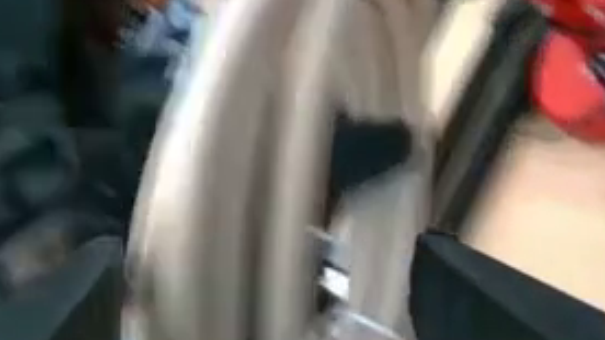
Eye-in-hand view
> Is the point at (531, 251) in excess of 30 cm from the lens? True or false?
True
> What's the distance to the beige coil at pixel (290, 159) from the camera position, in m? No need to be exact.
0.11 m
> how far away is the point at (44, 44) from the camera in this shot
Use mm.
212 mm
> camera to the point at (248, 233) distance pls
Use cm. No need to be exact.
11 cm
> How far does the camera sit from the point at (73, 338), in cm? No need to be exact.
7 cm
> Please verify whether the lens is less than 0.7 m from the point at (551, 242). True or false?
True
